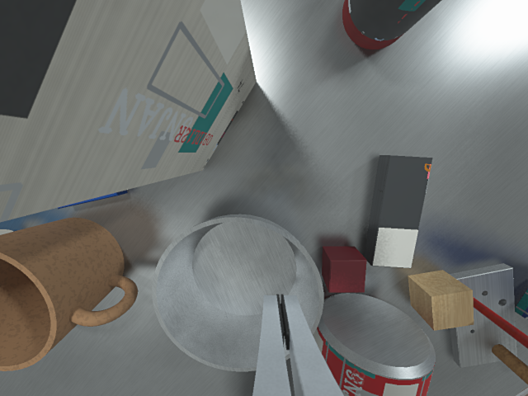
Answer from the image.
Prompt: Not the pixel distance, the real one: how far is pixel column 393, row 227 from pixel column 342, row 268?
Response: Around 5.6 centimetres.

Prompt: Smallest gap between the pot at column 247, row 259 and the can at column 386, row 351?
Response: Around 0.4 centimetres.

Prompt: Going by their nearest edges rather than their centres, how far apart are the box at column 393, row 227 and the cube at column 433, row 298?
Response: Around 1.9 centimetres.

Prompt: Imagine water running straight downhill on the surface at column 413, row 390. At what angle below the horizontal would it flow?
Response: Around 16 degrees.

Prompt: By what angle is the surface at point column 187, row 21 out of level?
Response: Around 90 degrees.

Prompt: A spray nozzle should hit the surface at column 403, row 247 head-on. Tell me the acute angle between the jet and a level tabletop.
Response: Around 90 degrees.

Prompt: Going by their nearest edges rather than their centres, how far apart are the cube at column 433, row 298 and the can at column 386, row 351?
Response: Around 1.5 centimetres.

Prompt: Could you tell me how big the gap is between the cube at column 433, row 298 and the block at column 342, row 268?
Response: Around 5.3 centimetres.

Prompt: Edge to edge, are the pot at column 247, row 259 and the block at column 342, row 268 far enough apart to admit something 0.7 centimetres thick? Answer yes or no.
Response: Yes.

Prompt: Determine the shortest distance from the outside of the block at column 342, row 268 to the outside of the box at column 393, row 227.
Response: Around 0.9 centimetres.

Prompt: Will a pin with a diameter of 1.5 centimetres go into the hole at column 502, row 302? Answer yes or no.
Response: No.

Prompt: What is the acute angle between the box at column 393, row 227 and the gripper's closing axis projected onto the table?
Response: Around 87 degrees.

